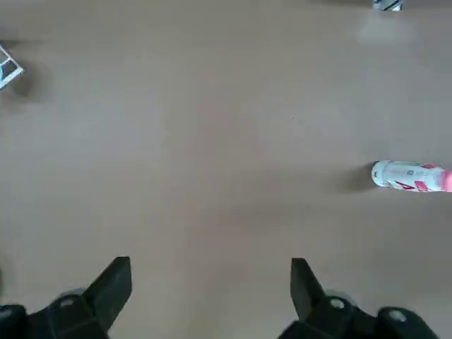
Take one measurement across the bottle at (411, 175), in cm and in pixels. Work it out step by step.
Actual size ≈ 6.4 cm
Edges: (411, 190), (412, 161)
Size in pixels = sqrt((412 - 411)^2 + (190 - 161)^2) = 29 px
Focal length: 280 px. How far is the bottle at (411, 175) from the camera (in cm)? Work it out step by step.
Distance from the camera = focal length * actual size / size in pixels = 280 * 6.4 / 29 = 61.8 cm
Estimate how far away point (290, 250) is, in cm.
68.7
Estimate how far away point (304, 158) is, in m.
0.67
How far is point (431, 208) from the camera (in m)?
0.73
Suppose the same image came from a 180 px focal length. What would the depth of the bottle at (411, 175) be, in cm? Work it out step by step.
Distance from the camera = focal length * actual size / size in pixels = 180 * 6.4 / 29 = 39.7 cm
